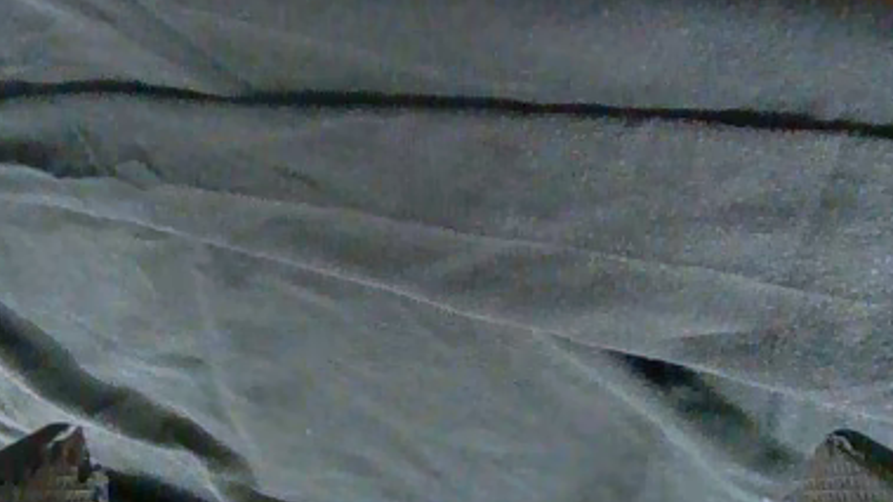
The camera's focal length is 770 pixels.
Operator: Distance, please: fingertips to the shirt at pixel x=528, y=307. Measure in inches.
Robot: 4.8 inches
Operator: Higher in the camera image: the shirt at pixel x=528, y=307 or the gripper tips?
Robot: the shirt at pixel x=528, y=307
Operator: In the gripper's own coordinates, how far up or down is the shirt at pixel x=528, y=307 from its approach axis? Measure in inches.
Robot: 1.9 inches down
